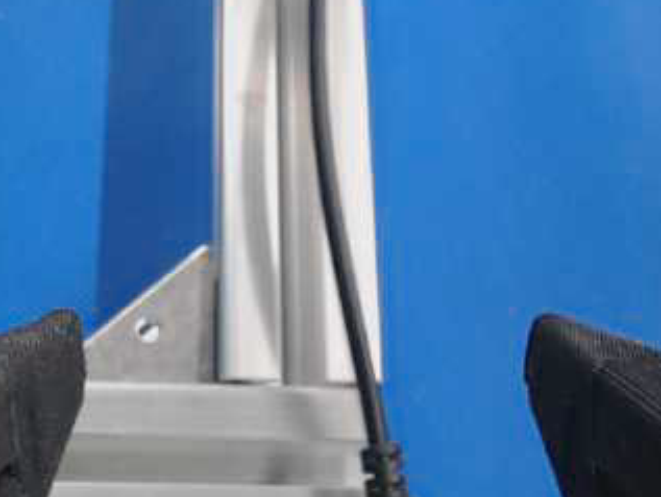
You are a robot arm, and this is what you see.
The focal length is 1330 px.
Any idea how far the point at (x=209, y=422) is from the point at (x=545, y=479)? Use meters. Around 0.074 metres
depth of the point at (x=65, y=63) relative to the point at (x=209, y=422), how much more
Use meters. Around 0.063 metres
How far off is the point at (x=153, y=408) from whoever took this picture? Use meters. Around 0.232 metres
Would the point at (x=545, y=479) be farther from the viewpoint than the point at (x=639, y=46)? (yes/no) No
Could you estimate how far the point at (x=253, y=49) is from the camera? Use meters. Around 0.271 metres
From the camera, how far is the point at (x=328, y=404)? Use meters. Around 0.238 metres
